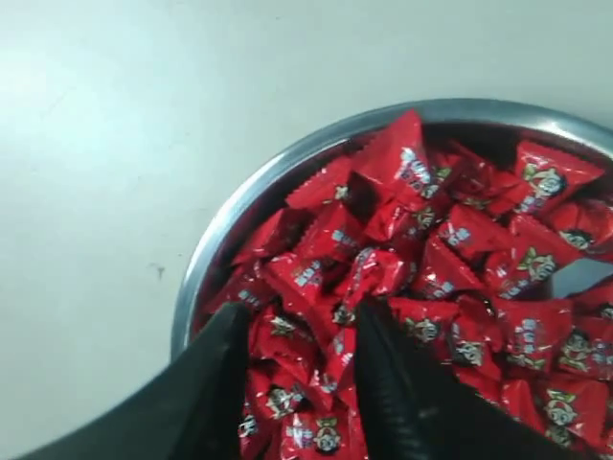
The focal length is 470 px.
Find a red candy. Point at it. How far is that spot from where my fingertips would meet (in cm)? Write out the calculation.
Where the fingertips would meet: pixel (302, 335), depth ~ 12.0 cm
Red candy: pixel (537, 328), depth ~ 19.6 cm
Ahead = object depth - fingertip depth = 19.6 - 12.0 = 7.6 cm
Right of the fingertips ~ 9.6 cm
Down from the fingertips ~ 1.7 cm
Distance = sqrt(ahead**2 + right**2 + down**2) = sqrt(7.6**2 + 9.6**2 + 1.7**2) = 12.4 cm
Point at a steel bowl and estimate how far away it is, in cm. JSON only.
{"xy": [490, 125], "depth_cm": 16.8}
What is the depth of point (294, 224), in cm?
20.4
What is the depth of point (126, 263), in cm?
24.7
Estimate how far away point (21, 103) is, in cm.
24.1
